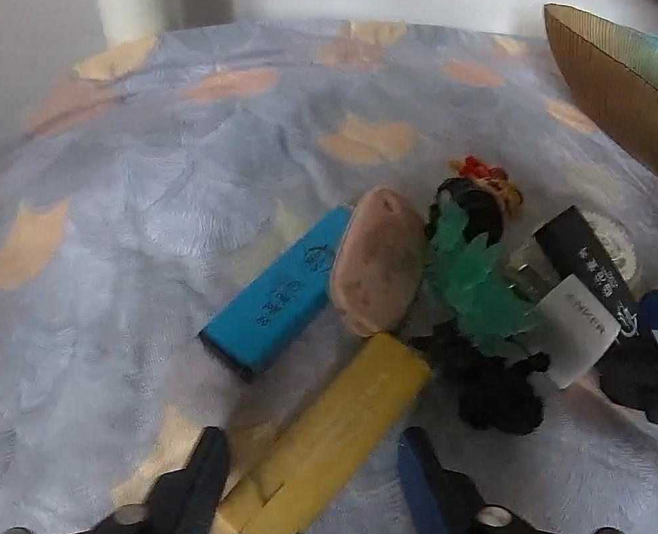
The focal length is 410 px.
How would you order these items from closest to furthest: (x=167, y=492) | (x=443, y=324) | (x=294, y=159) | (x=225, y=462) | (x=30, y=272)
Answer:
1. (x=167, y=492)
2. (x=225, y=462)
3. (x=443, y=324)
4. (x=30, y=272)
5. (x=294, y=159)

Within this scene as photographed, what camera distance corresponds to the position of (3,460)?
0.10 metres

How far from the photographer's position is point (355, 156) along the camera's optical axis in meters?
0.20

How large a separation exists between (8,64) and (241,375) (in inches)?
12.34

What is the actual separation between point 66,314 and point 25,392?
0.04 m

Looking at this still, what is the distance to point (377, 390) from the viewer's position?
11.8 centimetres

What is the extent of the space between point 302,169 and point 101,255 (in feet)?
0.33

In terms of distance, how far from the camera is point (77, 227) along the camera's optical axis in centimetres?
16.0

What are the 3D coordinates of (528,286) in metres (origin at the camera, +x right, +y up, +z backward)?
(0.073, -0.005, -0.138)

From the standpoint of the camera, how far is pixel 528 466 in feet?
0.37

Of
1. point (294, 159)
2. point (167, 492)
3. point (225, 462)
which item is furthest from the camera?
point (294, 159)

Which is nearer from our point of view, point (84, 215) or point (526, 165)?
point (84, 215)

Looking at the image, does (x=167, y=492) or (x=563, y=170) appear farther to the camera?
(x=563, y=170)

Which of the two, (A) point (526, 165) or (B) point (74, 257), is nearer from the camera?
(B) point (74, 257)

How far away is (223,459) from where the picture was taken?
101 mm

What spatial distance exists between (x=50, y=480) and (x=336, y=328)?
11.6 cm

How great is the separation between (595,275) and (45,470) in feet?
0.69

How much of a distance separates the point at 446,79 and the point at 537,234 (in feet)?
0.59

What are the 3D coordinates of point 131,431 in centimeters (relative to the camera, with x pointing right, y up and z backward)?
(-6.4, -5.2, -11.4)

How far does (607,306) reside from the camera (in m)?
0.13

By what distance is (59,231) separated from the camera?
16.0 centimetres

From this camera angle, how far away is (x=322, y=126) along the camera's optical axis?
8.51 inches

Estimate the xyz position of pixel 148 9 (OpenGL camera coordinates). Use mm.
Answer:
(-101, 157, -190)
